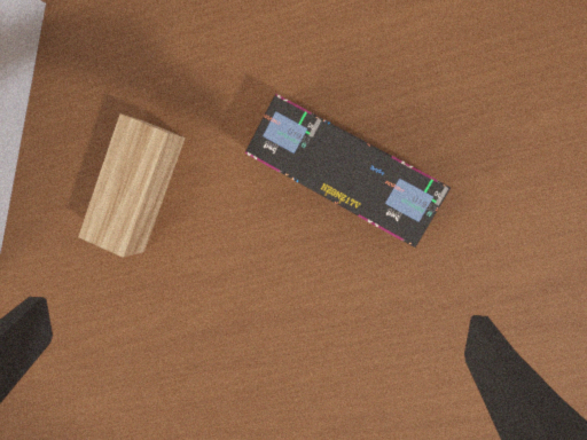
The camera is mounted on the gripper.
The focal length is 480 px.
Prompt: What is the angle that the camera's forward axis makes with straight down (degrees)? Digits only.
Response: 10

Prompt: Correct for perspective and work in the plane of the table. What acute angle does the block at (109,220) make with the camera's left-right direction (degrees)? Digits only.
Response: 68

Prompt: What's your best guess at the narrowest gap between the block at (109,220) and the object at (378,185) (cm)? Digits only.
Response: 3

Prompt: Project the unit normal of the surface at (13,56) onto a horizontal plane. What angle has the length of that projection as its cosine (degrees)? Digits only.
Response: 0

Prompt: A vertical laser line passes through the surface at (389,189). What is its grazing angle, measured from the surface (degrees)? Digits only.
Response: 90

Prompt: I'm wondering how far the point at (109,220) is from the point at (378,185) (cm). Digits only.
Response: 11

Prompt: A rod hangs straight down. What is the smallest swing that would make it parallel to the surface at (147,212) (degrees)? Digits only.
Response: 0

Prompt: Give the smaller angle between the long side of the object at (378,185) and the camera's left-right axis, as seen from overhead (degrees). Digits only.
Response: 29

